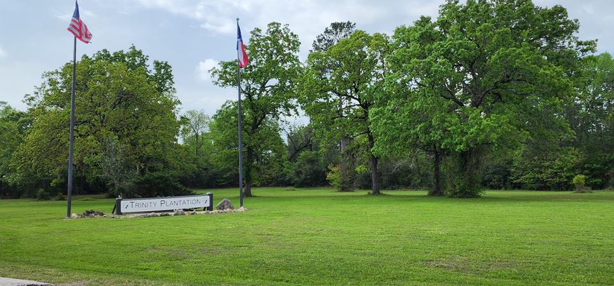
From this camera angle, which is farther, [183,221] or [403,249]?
[183,221]

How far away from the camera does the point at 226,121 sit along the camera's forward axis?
135 feet

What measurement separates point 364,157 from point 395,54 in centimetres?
1125

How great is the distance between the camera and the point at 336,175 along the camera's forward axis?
5587cm

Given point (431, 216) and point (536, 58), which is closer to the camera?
point (431, 216)

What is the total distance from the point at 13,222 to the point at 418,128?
2180 cm

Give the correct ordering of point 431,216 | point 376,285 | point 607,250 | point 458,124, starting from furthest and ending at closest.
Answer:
point 458,124, point 431,216, point 607,250, point 376,285

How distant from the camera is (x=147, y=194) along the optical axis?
110 feet

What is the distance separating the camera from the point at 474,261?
913 centimetres

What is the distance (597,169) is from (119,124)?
1872 inches

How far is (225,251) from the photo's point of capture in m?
10.8

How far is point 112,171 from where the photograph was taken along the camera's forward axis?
35013 mm

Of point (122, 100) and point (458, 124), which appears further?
point (122, 100)

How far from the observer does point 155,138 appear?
123ft

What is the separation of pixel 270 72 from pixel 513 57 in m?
21.9

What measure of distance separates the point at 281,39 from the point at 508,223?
3210cm

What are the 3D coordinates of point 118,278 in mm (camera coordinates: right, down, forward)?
(-3558, 2558, 8480)

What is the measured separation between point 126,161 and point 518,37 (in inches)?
1208

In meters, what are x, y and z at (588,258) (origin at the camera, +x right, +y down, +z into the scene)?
(5.66, 2.32, 9.17)

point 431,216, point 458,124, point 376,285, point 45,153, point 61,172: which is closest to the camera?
point 376,285

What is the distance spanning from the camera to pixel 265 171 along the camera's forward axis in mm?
42965

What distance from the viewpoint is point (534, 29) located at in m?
29.6

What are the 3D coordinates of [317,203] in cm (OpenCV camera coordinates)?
(65, 386, 2880)
